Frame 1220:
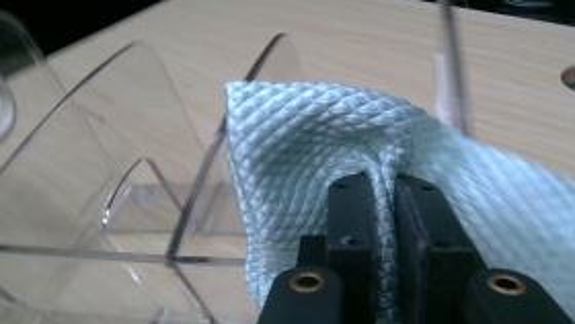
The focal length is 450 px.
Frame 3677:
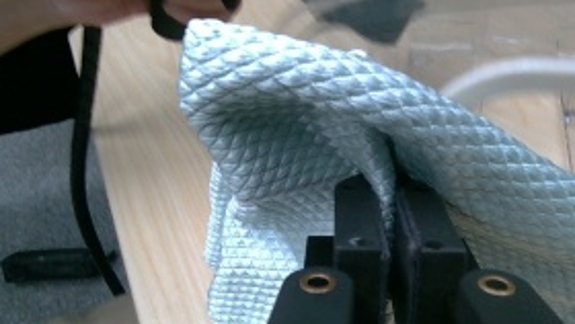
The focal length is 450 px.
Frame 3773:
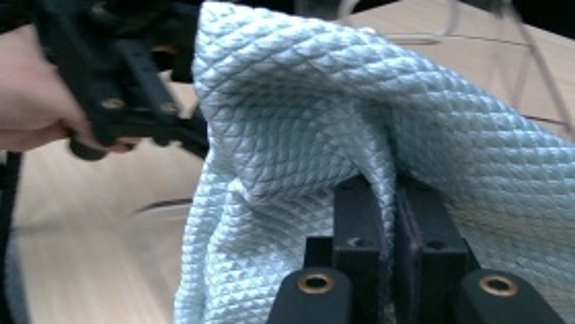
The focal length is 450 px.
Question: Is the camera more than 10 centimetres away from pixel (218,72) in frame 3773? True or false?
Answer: false

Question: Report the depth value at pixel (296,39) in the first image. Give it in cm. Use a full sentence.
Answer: From the lens, pixel (296,39) in the first image is about 49.5 centimetres away.

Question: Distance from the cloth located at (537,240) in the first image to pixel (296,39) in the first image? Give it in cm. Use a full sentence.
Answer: The distance separating pixel (296,39) in the first image and the cloth located at (537,240) in the first image is roughly 43.0 centimetres.

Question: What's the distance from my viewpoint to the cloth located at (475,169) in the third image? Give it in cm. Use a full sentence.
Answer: Measured from the camera, the cloth located at (475,169) in the third image is 8.4 centimetres away.

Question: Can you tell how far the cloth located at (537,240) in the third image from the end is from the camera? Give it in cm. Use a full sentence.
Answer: In camera coordinates, the cloth located at (537,240) in the third image from the end has a depth of 9.6 centimetres.

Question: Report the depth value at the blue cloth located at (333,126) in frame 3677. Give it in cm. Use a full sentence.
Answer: Measured from the camera, the blue cloth located at (333,126) in frame 3677 is 9.0 centimetres away.

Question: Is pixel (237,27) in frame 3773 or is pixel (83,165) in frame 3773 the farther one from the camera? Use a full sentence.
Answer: Of pixel (237,27) in frame 3773 and pixel (83,165) in frame 3773, the one sitting further away is pixel (83,165) in frame 3773.

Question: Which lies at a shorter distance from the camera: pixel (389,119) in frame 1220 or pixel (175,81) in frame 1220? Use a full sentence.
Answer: Between pixel (389,119) in frame 1220 and pixel (175,81) in frame 1220, the one that comes first in depth is pixel (389,119) in frame 1220.

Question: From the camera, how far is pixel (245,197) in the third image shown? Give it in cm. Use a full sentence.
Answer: Looking through the camera, pixel (245,197) in the third image shown is about 9.9 centimetres away.

